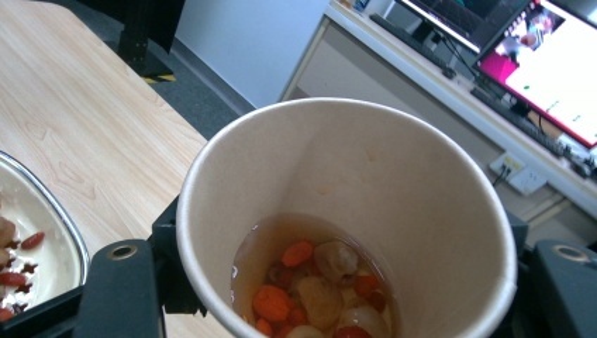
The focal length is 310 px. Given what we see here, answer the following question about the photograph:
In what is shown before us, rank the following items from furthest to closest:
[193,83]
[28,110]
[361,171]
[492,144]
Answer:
[193,83] → [492,144] → [28,110] → [361,171]

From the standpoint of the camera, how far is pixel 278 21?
144.2 cm

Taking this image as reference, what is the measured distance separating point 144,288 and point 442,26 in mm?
1748

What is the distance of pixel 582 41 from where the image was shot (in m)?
1.204

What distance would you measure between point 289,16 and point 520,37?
39.55 inches

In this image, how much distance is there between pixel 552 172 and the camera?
3.489 feet

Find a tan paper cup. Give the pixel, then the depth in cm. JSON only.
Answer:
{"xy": [345, 211], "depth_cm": 12.2}

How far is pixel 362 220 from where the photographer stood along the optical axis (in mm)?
120

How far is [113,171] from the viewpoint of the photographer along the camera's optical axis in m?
0.359

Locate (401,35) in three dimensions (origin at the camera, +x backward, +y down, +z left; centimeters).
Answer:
(-147.5, -64.4, -50.5)

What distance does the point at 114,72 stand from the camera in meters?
0.488

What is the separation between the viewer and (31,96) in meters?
0.379

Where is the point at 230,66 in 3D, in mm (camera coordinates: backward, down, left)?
(-1672, -558, 369)

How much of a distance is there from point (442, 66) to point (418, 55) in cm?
11.8

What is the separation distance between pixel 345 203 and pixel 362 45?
1331mm

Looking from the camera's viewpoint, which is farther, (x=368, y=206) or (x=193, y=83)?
(x=193, y=83)

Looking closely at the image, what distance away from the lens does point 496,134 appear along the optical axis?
112.4 cm

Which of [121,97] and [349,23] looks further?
[349,23]
